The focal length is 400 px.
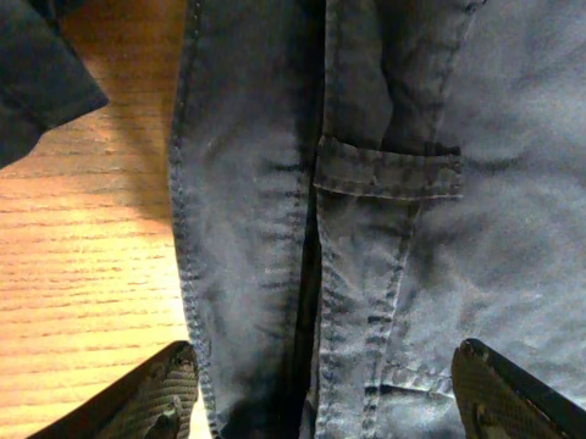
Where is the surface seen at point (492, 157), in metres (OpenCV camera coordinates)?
(0.054, -0.017, 0.102)

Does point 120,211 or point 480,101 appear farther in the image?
point 120,211

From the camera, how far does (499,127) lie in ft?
0.32

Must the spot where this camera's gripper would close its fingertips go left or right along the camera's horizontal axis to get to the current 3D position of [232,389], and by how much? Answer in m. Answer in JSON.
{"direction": "left", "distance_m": 0.027}

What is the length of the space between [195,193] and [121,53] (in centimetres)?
3.9

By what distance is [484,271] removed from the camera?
11.2 cm

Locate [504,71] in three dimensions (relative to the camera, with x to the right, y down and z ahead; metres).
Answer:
(0.052, -0.036, 0.093)

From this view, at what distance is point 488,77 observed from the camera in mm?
93

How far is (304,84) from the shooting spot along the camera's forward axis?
98 mm

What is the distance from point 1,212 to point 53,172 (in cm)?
1.9

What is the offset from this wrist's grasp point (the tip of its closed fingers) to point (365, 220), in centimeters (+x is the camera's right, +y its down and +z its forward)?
(1.2, -3.4, 0.8)

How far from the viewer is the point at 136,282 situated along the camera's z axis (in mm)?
128

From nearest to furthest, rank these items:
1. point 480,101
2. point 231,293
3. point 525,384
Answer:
point 525,384
point 480,101
point 231,293

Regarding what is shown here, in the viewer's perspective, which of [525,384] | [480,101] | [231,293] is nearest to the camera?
[525,384]

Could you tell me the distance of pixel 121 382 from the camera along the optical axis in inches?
2.88

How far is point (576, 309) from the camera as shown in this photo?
0.12 m

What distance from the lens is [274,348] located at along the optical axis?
0.417ft

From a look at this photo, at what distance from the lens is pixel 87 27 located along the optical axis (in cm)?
10.1

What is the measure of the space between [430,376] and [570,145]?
81mm

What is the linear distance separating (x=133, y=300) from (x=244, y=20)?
9.1 centimetres

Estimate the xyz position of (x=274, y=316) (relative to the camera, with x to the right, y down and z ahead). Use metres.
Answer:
(-0.006, 0.030, 0.123)

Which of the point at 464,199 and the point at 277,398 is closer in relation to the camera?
the point at 464,199

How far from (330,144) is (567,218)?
74 millimetres

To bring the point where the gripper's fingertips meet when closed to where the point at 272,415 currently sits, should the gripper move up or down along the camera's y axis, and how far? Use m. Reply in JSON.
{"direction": "down", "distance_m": 0.034}

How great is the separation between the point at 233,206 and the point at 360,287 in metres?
0.04

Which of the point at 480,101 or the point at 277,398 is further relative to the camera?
the point at 277,398

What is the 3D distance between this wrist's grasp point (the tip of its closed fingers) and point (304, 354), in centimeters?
3.3
